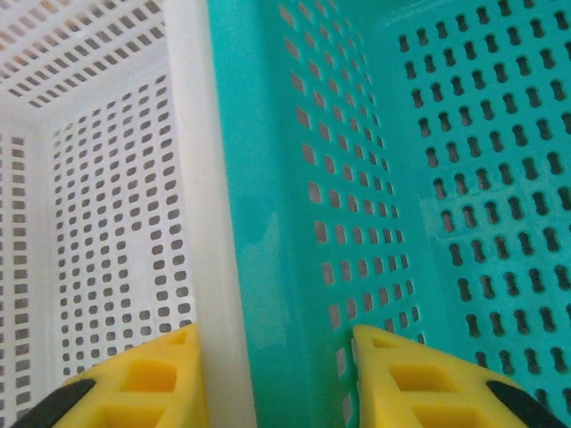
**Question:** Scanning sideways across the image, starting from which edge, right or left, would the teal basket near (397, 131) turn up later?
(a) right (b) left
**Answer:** b

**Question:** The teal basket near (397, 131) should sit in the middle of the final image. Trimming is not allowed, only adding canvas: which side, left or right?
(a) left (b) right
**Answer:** b

